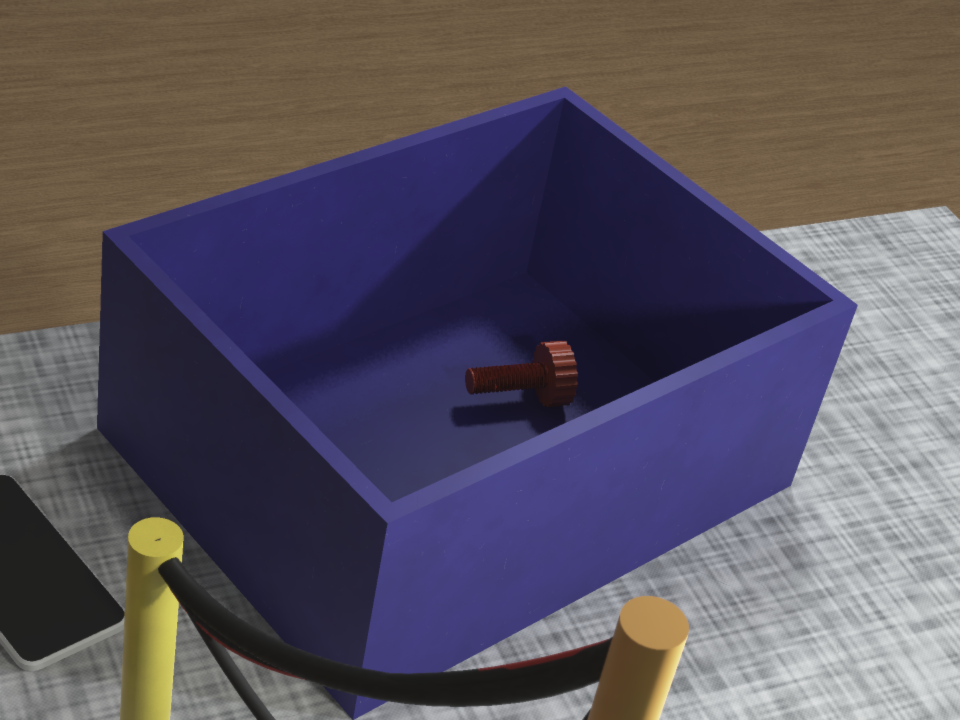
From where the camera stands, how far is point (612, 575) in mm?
1209

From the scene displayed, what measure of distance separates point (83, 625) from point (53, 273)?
4.627 feet

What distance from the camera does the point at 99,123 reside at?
273.4cm

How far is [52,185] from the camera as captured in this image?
2.596 meters

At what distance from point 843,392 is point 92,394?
1.889 feet

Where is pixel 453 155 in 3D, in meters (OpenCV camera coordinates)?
(-0.019, -0.149, 1.309)

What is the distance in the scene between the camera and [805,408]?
125.3 centimetres

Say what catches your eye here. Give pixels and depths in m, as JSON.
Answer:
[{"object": "bolt", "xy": [537, 375], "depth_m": 1.317}]

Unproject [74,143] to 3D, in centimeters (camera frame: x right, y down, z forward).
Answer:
(-60.5, -32.3, 268.4)

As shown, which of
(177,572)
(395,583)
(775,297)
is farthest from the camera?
(775,297)

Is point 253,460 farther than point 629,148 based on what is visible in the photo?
No

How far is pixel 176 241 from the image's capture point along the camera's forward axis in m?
1.173

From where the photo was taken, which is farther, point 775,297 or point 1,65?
point 1,65

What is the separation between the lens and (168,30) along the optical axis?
297.1 centimetres

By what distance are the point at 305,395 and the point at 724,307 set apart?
1.014ft

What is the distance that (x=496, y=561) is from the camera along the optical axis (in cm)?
109.0

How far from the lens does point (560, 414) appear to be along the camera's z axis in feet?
4.372

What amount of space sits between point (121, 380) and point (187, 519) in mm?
102
